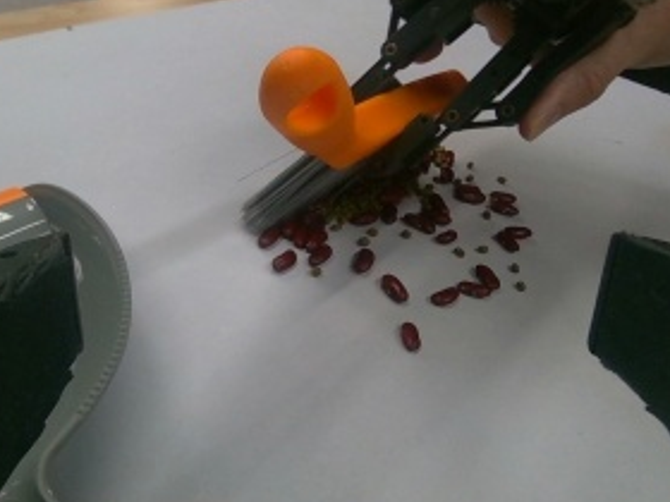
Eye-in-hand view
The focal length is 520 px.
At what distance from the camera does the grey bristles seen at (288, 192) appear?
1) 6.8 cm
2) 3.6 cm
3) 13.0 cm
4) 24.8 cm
4)
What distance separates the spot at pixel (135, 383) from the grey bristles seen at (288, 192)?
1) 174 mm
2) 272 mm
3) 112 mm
3)
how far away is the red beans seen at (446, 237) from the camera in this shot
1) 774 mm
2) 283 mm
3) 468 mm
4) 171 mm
2)
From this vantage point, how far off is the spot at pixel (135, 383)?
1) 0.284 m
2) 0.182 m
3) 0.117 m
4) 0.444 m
2)
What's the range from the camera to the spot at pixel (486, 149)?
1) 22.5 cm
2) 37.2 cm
2)
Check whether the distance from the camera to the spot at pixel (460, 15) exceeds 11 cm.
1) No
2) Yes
2)
